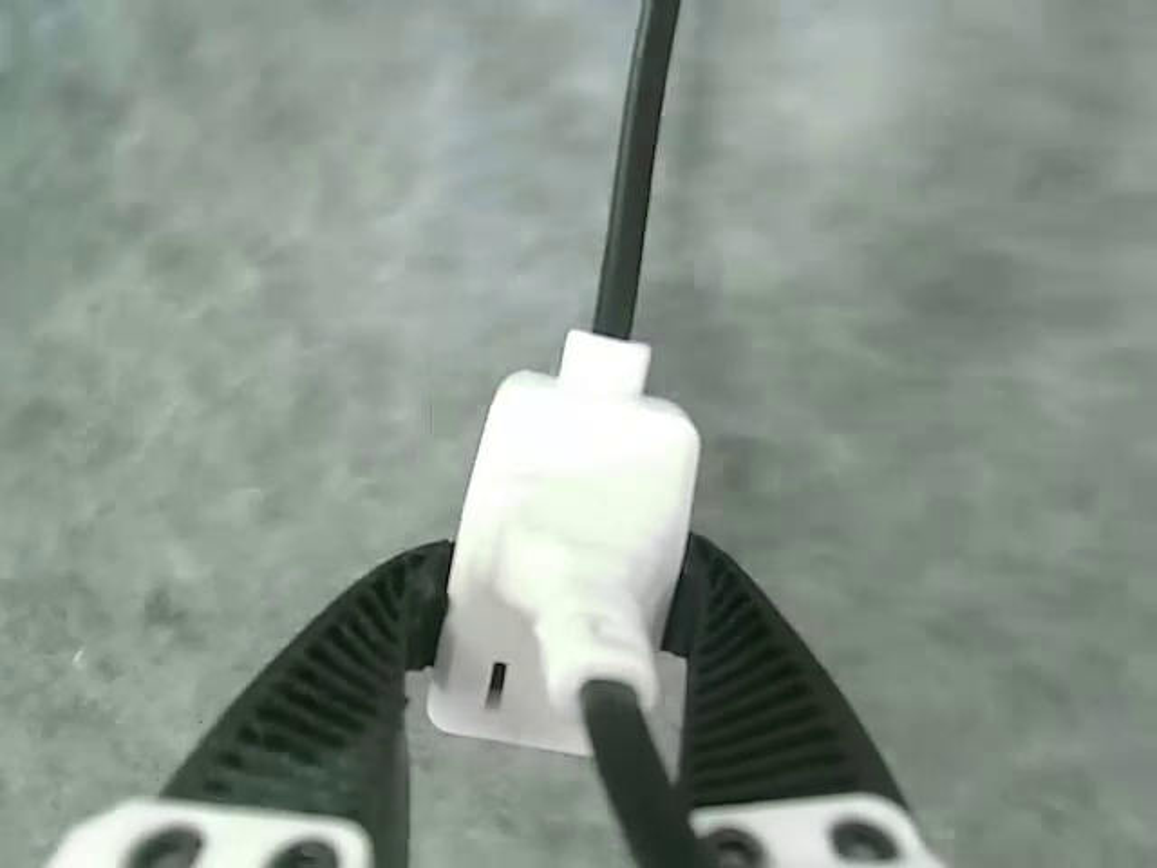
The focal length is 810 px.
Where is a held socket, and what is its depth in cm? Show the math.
Pixel: (579, 490)
Edges: (461, 521), (681, 563)
Size in pixels = √((681 - 461)² + (563 - 521)²) = 224 px
Physical size ≈ 3.2 cm
Depth = focal length × physical size / size in pixels = 810 × 3.2 / 224 = 11.6 cm
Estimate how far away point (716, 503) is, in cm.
14.5
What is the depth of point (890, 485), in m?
0.144
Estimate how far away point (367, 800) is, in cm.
7.9
